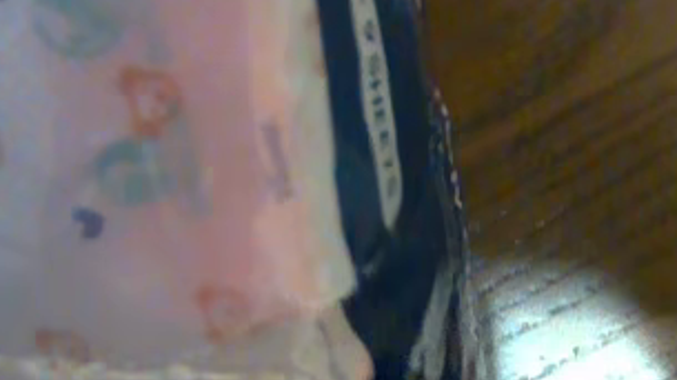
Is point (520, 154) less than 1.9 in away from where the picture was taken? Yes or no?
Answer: No.
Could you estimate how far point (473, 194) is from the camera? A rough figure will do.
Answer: Around 4 in.
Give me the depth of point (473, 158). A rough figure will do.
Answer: Around 4 in.
